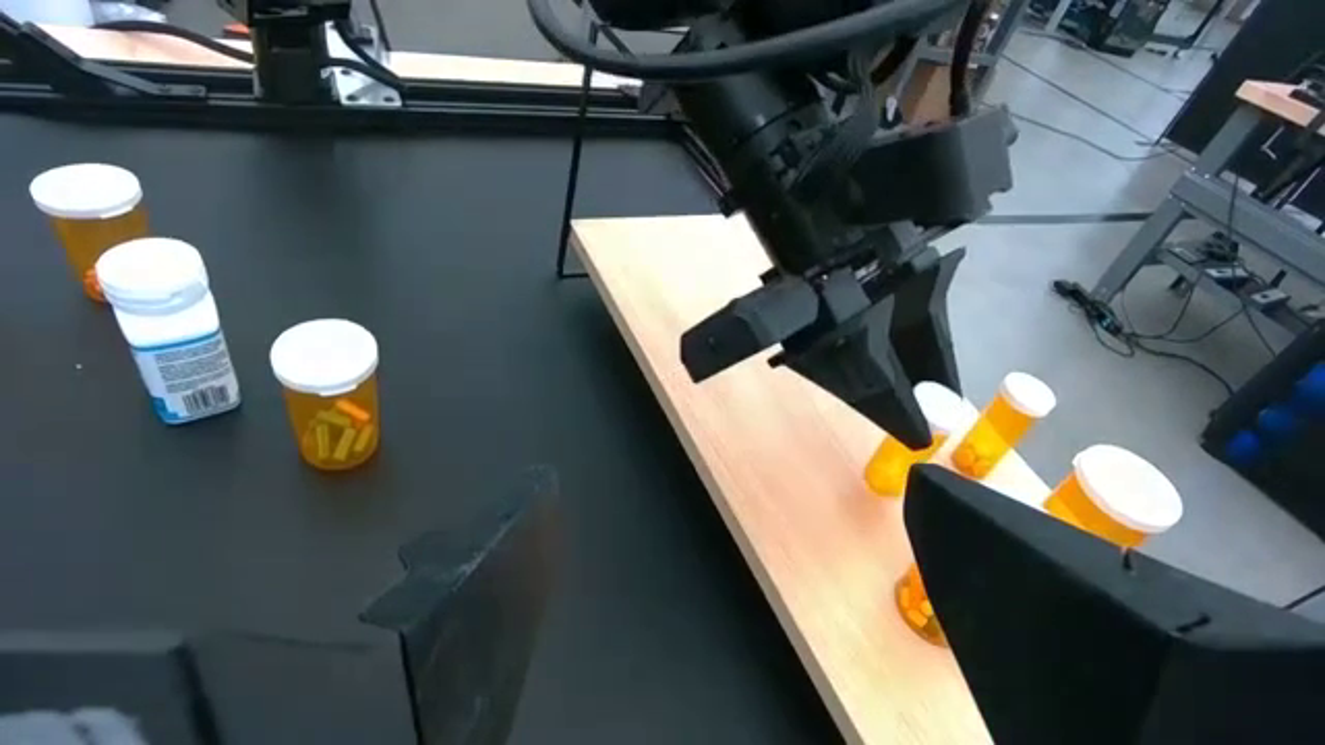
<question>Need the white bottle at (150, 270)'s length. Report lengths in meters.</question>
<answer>0.091</answer>
